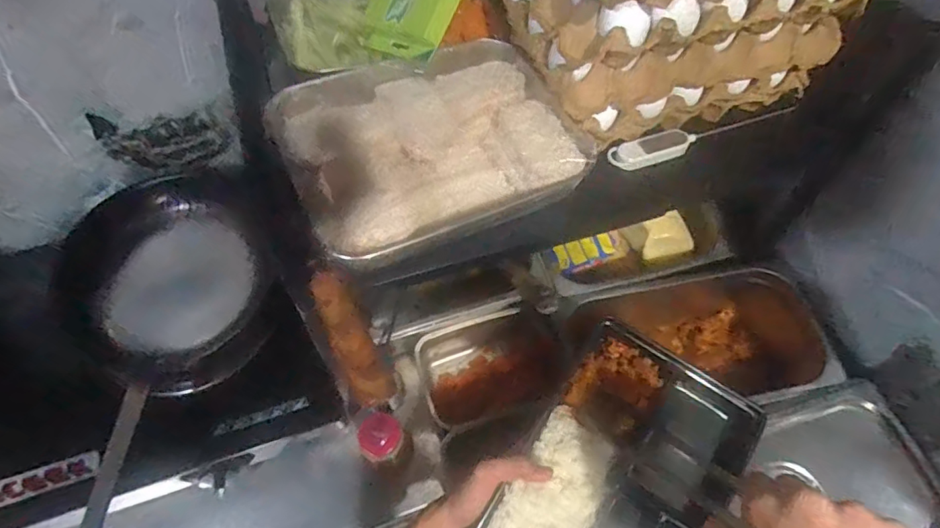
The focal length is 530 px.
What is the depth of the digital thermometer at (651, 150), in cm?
51.9
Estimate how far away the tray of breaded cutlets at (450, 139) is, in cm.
47.6
